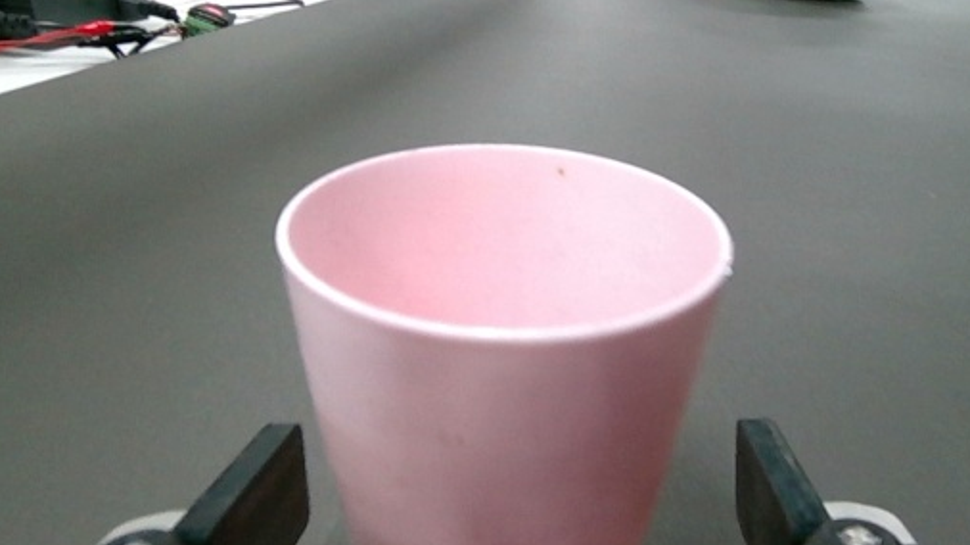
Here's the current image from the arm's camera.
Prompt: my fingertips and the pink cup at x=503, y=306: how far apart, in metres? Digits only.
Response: 0.037

